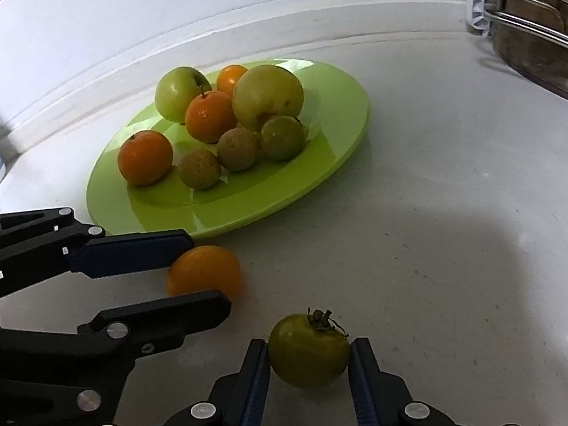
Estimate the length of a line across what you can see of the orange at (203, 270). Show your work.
Real size ≈ 3.3 cm
Endpoints: (169, 268), (241, 274)
Apparent size = √((241 - 169)² + (274 - 268)²) = 72 px
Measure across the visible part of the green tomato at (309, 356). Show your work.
Real size ≈ 2.7 cm
Endpoints: (303, 314), (314, 387)
Apparent size = √((314 - 303)² + (387 - 314)²) = 74 px
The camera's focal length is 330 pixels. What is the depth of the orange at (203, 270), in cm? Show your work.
Distance from the camera = focal length · real size / apparent size = 330 · 3.3 / 72 = 15.1 cm
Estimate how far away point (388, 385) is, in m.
0.089
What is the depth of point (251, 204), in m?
0.168
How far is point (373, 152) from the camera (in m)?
0.205
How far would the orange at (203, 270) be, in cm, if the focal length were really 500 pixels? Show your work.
Distance from the camera = focal length · real size / apparent size = 500 · 3.3 / 72 = 22.9 cm
